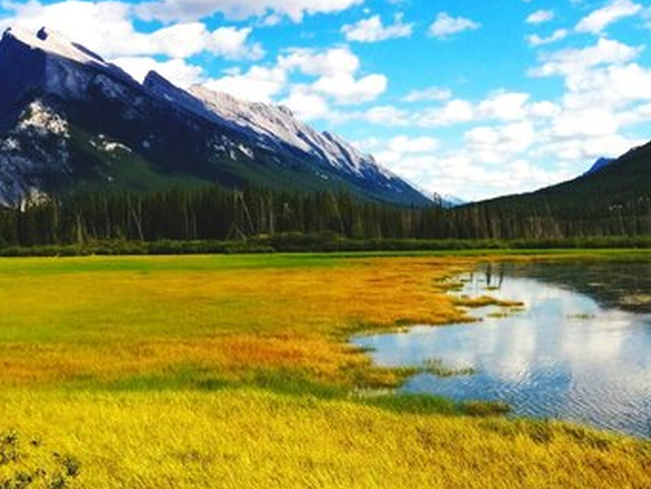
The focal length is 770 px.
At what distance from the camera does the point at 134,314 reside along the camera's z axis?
64.9 metres

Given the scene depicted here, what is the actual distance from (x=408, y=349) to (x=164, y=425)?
23.3 metres

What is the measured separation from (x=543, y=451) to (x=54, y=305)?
5985 cm

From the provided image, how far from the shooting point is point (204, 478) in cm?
2107

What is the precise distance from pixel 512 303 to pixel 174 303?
31.7m

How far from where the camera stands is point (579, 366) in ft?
132

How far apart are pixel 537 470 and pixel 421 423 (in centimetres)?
705

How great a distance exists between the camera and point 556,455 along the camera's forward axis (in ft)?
74.5

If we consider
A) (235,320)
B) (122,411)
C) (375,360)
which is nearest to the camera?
(122,411)

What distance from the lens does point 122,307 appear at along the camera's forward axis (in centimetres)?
7102

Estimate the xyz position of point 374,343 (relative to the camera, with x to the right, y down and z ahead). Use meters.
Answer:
(3.30, 6.55, 51.29)

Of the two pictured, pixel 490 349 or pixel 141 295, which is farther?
pixel 141 295

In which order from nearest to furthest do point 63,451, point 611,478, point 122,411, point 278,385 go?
point 611,478
point 63,451
point 122,411
point 278,385

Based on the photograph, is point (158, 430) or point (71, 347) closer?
point (158, 430)

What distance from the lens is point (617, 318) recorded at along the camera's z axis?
58.7 m

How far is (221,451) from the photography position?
23949mm

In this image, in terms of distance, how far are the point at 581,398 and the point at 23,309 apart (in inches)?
2112

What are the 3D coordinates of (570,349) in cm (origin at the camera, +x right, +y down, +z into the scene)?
(1475, 635, 4546)

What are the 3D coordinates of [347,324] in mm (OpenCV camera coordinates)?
(1756, 6028, 58588)

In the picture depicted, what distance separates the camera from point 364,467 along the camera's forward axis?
21762mm

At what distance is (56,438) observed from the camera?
26240 mm

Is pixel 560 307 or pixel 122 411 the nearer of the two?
pixel 122 411

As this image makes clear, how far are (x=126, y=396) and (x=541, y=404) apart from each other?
17.4m
